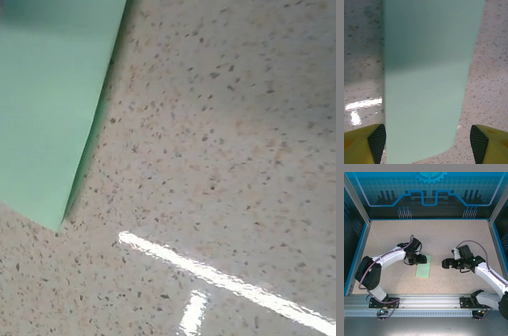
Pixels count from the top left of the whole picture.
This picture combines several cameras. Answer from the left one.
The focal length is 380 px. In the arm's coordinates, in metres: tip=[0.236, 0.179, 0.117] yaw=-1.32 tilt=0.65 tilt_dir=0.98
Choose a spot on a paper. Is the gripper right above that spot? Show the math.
Paper: pixel (52, 66)
Going straight down, the gripper lands at: (273, 224)
Gap right in the image ≈ -0.147 m
Gap up in the image ≈ 0.100 m
Image right, in the arm's axes = (cos(yaw), sin(yaw)) = (cos(-1.32), sin(-1.32)) = (0.248, -0.969)
Image up, in the arm's axes = (-sin(yaw), cos(yaw)) = (0.969, 0.248)
Move = gap right × image right + gap up × image up = -0.147 × (0.248, -0.969) + 0.100 × (0.969, 0.248) = (0.060, 0.167) m
New position = tip + move = (0.236, 0.179) + (0.060, 0.167) = (0.296, 0.346) m
Distance to move = √(0.060² + 0.167²) = 0.177 m
Lined up (within 0.02 m)? 0.177 ≥ 0.02, so no
